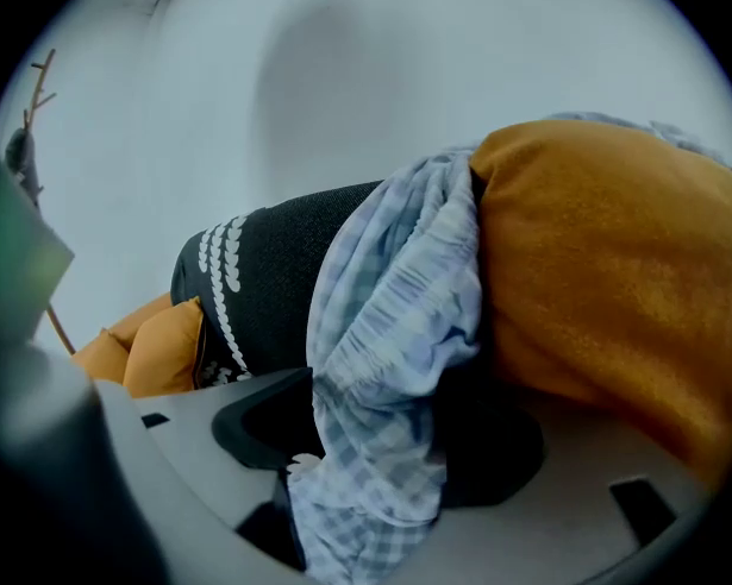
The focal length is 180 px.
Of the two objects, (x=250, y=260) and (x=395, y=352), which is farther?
(x=250, y=260)

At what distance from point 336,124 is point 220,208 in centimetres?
26.6

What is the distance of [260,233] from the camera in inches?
6.33

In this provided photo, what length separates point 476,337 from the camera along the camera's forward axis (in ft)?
0.229

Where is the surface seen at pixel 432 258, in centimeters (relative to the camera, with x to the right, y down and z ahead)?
(2.9, -1.5, 7.4)

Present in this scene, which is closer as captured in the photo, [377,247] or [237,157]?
[377,247]

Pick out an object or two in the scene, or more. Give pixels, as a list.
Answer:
- light blue checked garment [393, 308]

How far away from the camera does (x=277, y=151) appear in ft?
0.553

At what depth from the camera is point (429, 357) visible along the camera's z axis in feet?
0.244

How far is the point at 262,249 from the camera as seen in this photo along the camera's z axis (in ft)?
0.528

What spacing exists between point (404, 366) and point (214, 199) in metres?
0.408

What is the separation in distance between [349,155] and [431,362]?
0.606 ft

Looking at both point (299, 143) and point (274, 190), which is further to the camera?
point (274, 190)

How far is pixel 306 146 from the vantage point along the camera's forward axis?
15.4 centimetres

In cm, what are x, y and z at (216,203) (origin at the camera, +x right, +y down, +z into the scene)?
(-28.4, -16.3, 26.0)

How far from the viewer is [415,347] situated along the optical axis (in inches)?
3.00

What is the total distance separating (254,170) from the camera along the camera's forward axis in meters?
0.194
